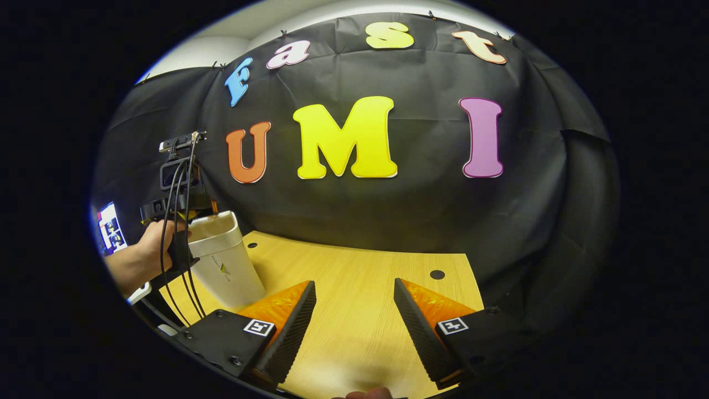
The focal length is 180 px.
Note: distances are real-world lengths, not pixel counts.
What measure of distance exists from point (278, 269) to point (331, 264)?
0.690 feet

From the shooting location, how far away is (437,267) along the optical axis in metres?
0.569

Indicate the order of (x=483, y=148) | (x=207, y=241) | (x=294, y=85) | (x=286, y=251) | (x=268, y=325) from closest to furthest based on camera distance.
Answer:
(x=268, y=325) < (x=207, y=241) < (x=483, y=148) < (x=294, y=85) < (x=286, y=251)

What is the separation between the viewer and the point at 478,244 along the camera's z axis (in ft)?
1.786

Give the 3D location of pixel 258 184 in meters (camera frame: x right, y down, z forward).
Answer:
(-0.417, -0.105, 0.690)

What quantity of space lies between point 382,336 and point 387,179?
0.509 metres

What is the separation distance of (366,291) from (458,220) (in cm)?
40.7

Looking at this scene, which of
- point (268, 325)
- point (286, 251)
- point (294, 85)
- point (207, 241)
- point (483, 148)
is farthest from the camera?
point (286, 251)

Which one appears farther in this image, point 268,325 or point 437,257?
point 437,257

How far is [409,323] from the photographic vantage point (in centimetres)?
9.3

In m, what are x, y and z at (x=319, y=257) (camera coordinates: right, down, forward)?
(-0.141, 0.237, 0.680)

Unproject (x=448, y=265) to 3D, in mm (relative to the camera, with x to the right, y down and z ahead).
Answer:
(351, 255, 565)

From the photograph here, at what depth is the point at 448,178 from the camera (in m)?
0.482

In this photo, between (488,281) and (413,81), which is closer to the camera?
(413,81)

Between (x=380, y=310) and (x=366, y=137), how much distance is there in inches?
22.73

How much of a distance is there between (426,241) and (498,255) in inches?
13.61

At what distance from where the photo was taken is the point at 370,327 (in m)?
0.356

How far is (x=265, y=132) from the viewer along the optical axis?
59.7cm

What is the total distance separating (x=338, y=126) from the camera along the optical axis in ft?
1.688

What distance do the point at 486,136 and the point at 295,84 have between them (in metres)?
0.704

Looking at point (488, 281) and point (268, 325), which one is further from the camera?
point (488, 281)

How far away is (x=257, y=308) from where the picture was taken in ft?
0.282

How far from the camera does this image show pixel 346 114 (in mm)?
494
